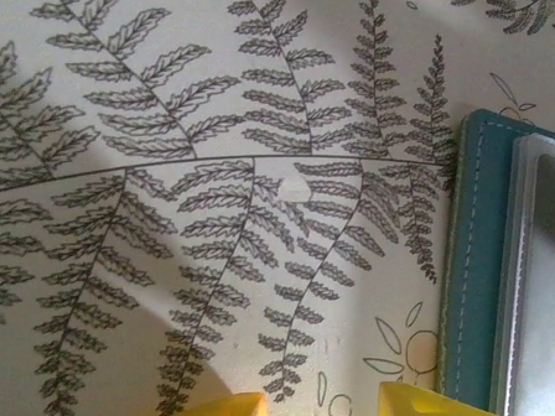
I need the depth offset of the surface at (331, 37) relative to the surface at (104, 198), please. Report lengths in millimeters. around 21 mm
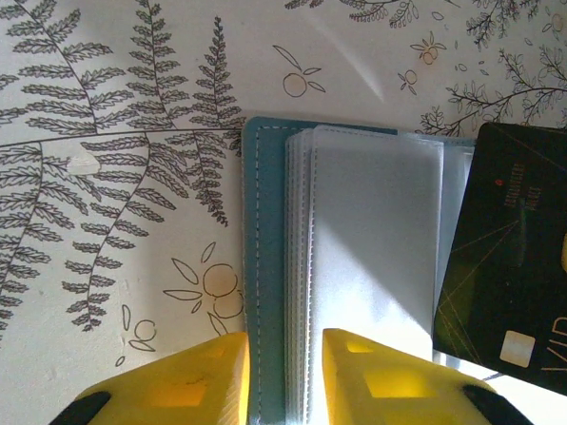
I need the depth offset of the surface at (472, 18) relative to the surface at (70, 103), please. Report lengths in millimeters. around 67 mm
